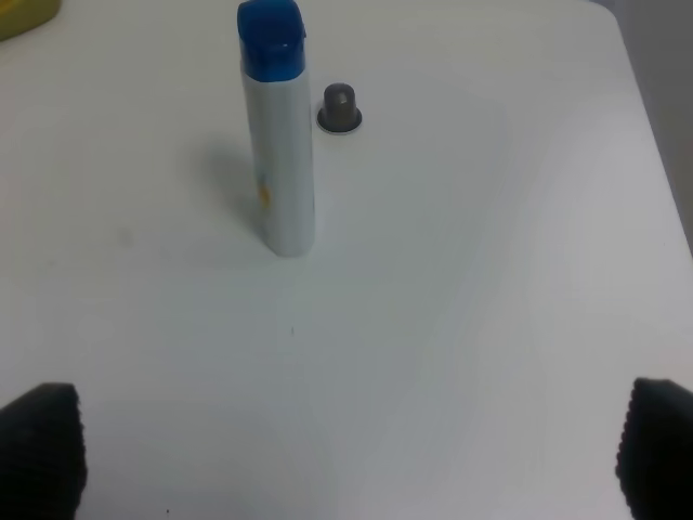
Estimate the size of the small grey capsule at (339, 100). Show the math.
True size ~ 3.8 cm
Edge pixels: (339, 82), (339, 132)
Apparent size = 132 - 82 = 50 px
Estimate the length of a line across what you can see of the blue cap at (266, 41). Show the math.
True size ~ 3.1 cm
Edge pixels: (240, 41), (304, 41)
Apparent size = 304 - 240 = 64 px
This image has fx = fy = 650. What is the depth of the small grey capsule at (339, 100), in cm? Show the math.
Depth = focal length * true size / apparent size = 650 * 3.8 / 50 = 49.4 cm
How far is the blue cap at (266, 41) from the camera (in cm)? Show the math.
Depth = focal length * true size / apparent size = 650 * 3.1 / 64 = 31.5 cm
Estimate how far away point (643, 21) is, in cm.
65.3
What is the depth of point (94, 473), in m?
0.349
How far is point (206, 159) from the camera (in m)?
0.496
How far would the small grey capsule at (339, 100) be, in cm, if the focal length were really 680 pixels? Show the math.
Depth = focal length * true size / apparent size = 680 * 3.8 / 50 = 51.7 cm
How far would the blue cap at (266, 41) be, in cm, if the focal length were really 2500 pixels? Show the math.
Depth = focal length * true size / apparent size = 2500 * 3.1 / 64 = 121.1 cm
